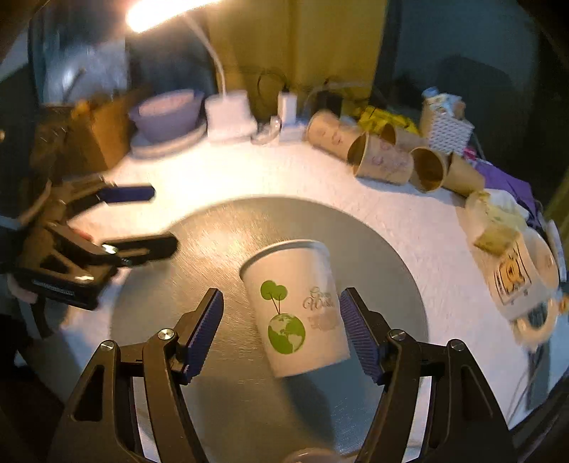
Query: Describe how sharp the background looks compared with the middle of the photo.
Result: The background is blurrier than the middle of the photo.
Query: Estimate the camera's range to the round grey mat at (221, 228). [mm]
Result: 247
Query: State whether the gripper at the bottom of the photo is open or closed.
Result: The gripper is open, with its fingers spread apart.
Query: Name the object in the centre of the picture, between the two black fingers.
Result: A white paper cup with a green design
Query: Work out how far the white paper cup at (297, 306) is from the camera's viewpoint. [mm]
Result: 121
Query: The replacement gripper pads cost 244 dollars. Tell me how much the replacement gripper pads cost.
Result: The replacement gripper pads cost 244 dollars.
